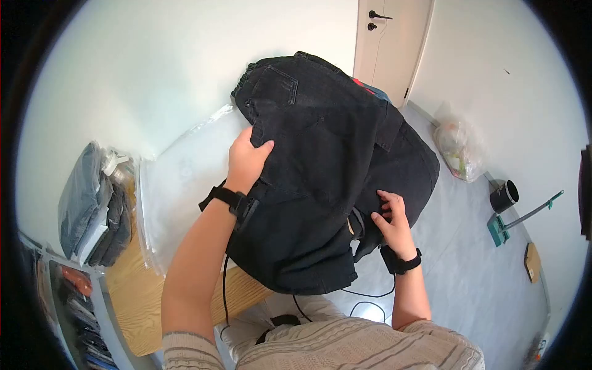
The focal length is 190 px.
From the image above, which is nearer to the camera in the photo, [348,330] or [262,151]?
[348,330]

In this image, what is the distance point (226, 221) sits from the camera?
0.259m

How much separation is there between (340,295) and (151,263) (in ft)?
3.217

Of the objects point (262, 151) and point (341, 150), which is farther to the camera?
point (341, 150)

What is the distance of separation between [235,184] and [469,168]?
68.56 inches

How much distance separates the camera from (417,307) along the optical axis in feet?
0.969

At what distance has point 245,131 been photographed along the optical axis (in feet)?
1.034

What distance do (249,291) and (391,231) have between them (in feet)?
1.053

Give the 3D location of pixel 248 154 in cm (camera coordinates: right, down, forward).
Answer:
(-9.5, -6.2, 29.8)

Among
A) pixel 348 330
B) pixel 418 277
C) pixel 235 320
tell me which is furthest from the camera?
pixel 235 320

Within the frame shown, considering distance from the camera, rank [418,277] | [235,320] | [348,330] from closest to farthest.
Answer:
1. [348,330]
2. [418,277]
3. [235,320]

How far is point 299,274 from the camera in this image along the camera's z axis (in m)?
0.339

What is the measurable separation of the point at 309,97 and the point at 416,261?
458 millimetres

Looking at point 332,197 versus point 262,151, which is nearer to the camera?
point 262,151

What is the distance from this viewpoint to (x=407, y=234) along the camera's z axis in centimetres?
33.3

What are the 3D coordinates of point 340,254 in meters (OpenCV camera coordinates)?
(0.074, 0.133, 0.386)

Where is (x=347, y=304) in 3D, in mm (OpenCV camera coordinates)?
(256, 698, 1009)

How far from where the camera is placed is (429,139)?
1.425 meters

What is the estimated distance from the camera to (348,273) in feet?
1.227

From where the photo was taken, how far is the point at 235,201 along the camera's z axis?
10.72 inches

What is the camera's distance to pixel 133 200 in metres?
0.473

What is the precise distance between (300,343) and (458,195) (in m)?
1.652

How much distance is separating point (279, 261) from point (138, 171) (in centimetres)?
57.6
